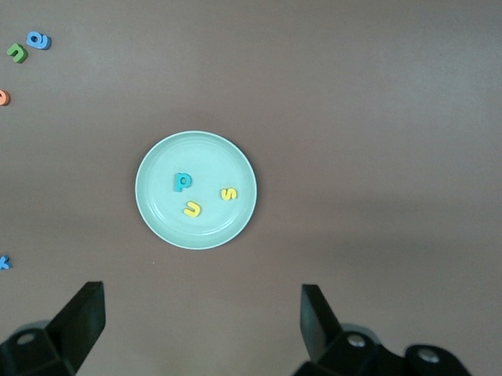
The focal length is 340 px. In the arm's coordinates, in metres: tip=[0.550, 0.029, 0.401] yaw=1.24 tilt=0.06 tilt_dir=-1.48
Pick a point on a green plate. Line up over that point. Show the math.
Green plate: pixel (208, 156)
Where the gripper would land: (230, 172)
Offset right in the image: about -0.037 m
Offset up in the image: about 0.028 m
Image right, in the arm's axes = (cos(yaw), sin(yaw)) = (cos(1.24), sin(1.24)) = (0.325, 0.946)
Image up, in the arm's axes = (-sin(yaw), cos(yaw)) = (-0.946, 0.325)
Move = offset right * image right + offset up * image up = -0.037 * (0.325, 0.946) + 0.028 * (-0.946, 0.325) = (-0.039, -0.026) m
Goal = tip + move = (0.550, 0.029) + (-0.039, -0.026) = (0.511, 0.003) m
Distance to move = sqrt((-0.039)^2 + (-0.026)^2) = 0.047 m
Already lined up (within 0.02 m)? 0.047 >= 0.02, so no
